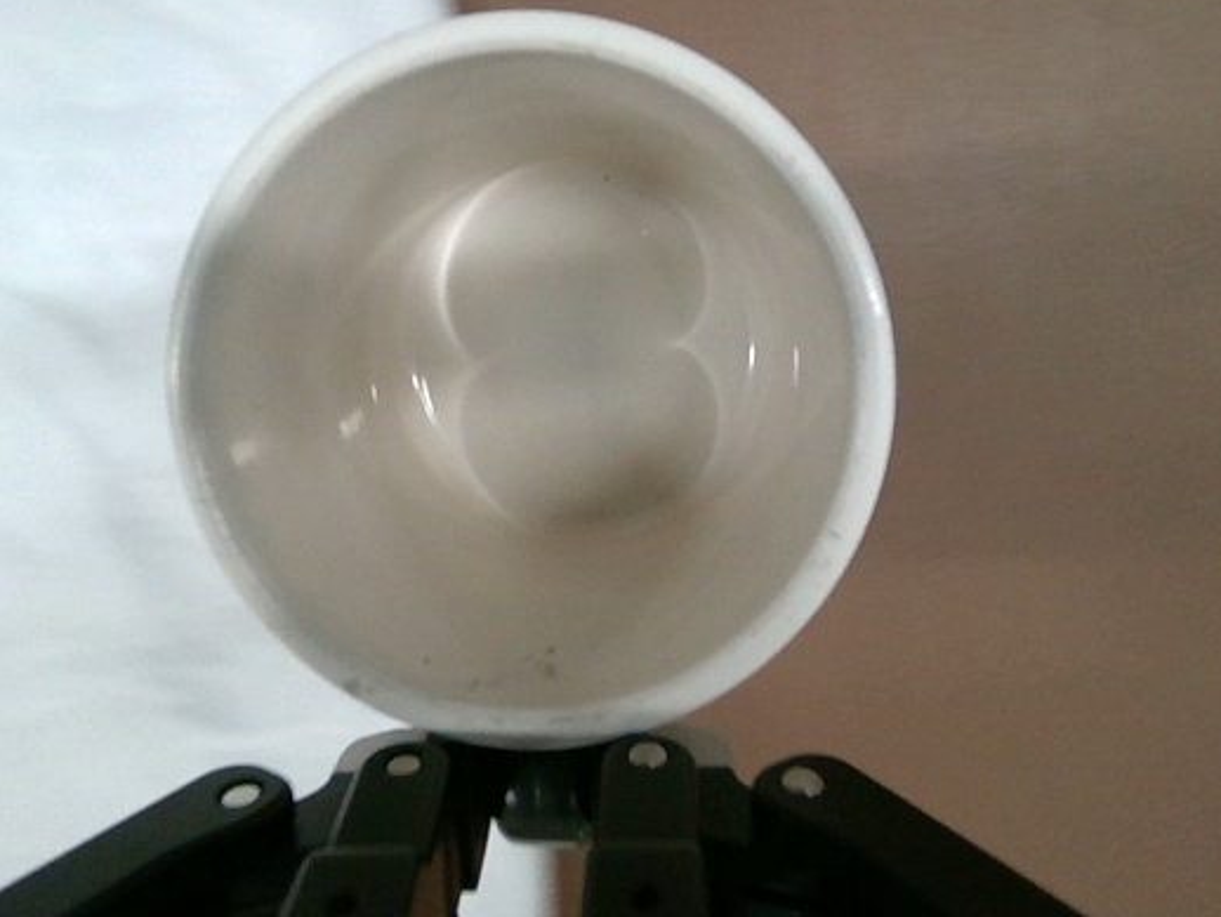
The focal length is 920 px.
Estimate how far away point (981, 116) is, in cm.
27.7
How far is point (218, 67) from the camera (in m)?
0.277
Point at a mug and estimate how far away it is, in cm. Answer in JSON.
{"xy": [533, 375], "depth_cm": 20.4}
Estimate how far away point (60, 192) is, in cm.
28.5
